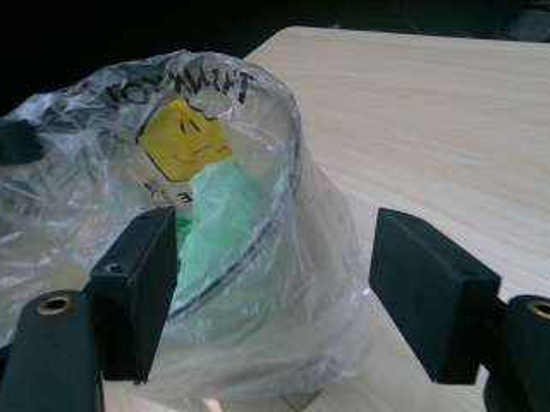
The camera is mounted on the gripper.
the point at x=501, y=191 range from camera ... 299 millimeters
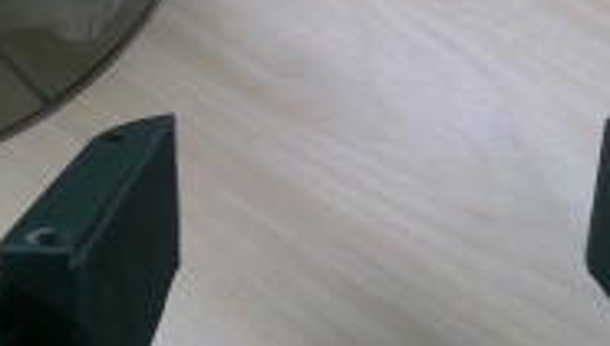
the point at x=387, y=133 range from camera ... 163 millimeters
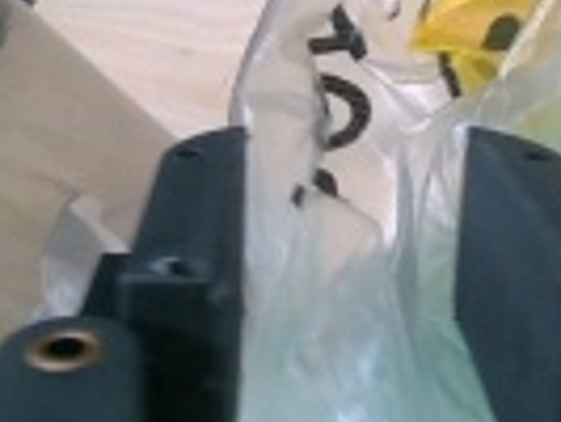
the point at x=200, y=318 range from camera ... 74 millimeters
